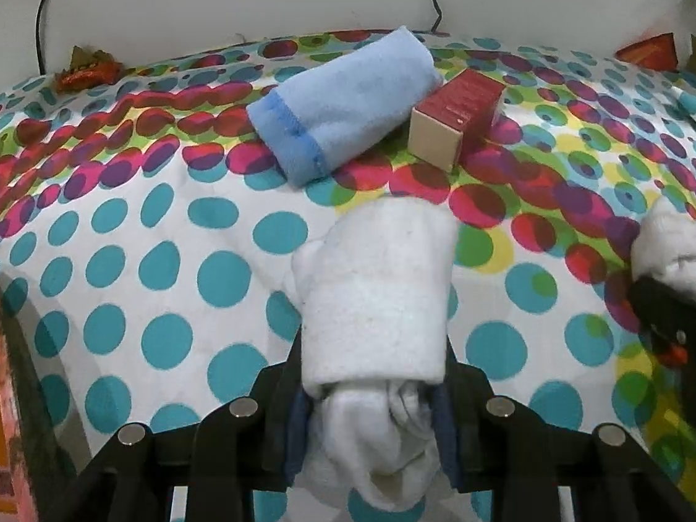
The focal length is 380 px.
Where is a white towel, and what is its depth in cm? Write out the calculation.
Pixel: (368, 289)
Edges: (302, 346), (444, 357)
Size in the image = sqrt((444 - 302)^2 + (357 - 346)^2) = 142 px
Real size: about 3.5 cm
Distance = focal length * real size / size in the image = 380 * 3.5 / 142 = 9.4 cm
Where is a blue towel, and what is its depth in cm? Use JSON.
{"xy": [324, 116], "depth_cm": 17.5}
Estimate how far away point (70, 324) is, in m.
0.132
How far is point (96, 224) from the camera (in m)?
0.167
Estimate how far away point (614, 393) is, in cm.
12.2
